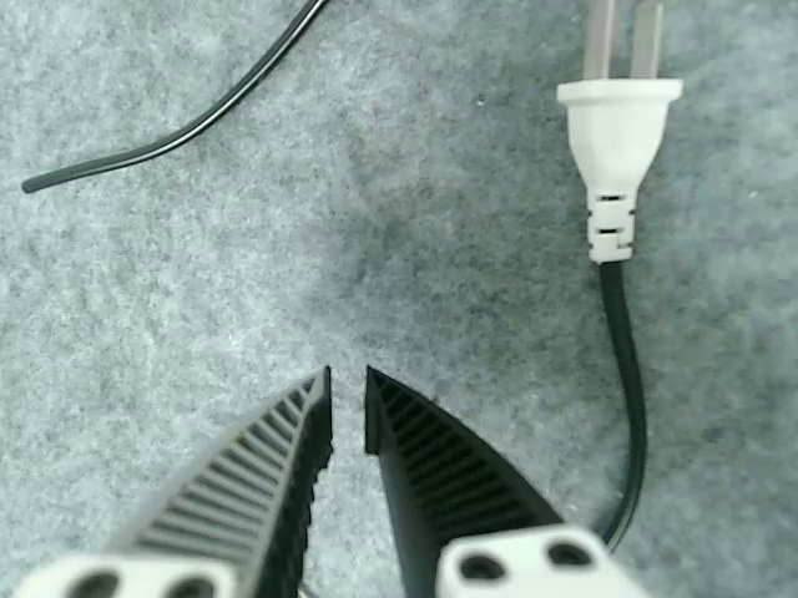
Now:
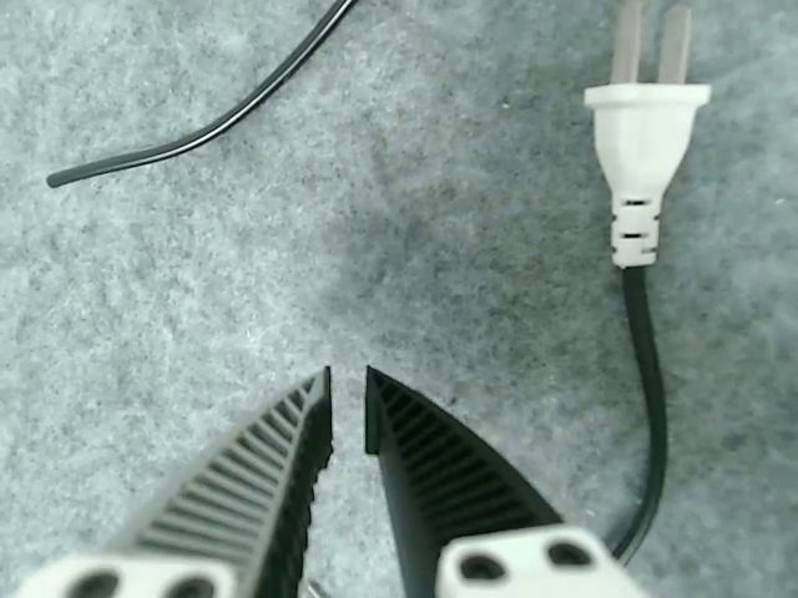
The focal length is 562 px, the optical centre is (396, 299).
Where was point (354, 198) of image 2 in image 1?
[332, 199]
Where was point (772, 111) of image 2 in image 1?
[744, 104]
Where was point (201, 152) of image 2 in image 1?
[177, 154]
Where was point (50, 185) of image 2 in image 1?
[25, 190]
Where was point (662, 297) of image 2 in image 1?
[639, 291]
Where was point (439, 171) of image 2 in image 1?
[416, 170]
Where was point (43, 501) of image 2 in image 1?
[28, 508]
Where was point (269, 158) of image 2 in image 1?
[247, 160]
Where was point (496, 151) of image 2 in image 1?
[473, 149]
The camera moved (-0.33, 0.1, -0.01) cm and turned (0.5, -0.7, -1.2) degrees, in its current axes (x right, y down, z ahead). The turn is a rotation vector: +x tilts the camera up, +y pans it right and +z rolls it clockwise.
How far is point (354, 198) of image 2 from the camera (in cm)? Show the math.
Match in image 1: (332, 199)
Lens distortion: small
Corrected for the turn = (332, 199) rotated by (-0.5, 0.7, 1.2) degrees = (341, 203)
Parallax in x = 341 - 354 = -13 px
Pixels from centre = 341 - 396 = -55 px
Depth = (focal length * move right - pixels from centre * move ahead) / parallax = (562 * (-0.33) - (-55) * (-0.01)) / (-13) = (-185.46 - 0.55) / (-13) = -186.01 / (-13) = 14.3 cm
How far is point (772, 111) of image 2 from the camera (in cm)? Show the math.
Match in image 1: (744, 104)
Lens distortion: small
Corrected for the turn = (744, 104) rotated by (-0.5, 0.7, 1.2) degrees = (757, 115)
Parallax in x = 757 - 772 = -15 px
Pixels from centre = 757 - 396 = 361 px
Depth = (focal length * move right - pixels from centre * move ahead) / parallax = (562 * (-0.33) - 361 * (-0.01)) / (-15) = (-185.46 - (-3.61)) / (-15) = -181.85 / (-15) = 12.1 cm
